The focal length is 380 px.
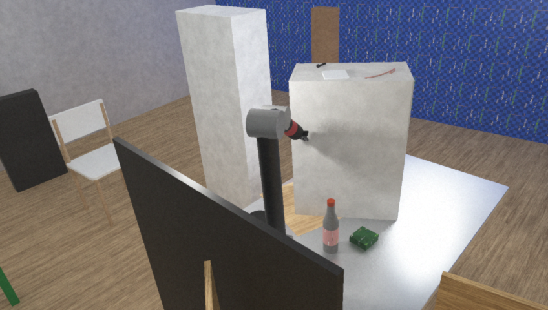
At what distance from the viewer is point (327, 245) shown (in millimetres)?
1450

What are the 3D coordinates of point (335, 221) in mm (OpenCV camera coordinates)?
(228, 245, 1399)

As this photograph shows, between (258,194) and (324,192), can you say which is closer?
(324,192)

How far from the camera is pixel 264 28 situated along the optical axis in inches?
96.14

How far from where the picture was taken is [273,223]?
46.41 inches

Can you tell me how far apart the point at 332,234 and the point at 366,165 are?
1.012 ft

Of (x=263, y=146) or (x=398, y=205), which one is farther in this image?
(x=398, y=205)

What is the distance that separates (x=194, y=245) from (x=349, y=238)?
27.24 inches

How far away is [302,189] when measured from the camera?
63.57 inches

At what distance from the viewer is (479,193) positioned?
1739mm

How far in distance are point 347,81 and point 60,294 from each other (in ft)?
7.321

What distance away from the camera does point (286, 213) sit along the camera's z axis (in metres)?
1.699

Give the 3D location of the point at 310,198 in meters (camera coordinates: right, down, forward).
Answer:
(0.157, 0.188, 1.631)

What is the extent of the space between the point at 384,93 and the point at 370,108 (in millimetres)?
70

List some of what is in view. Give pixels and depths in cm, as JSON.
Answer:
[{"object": "tile", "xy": [335, 74], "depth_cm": 140.8}, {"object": "bottle", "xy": [330, 228], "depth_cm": 140.4}, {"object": "box", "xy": [364, 237], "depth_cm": 148.8}]

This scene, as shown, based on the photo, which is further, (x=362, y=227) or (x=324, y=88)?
(x=362, y=227)

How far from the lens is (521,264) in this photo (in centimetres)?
236.7

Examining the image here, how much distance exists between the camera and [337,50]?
9.223ft
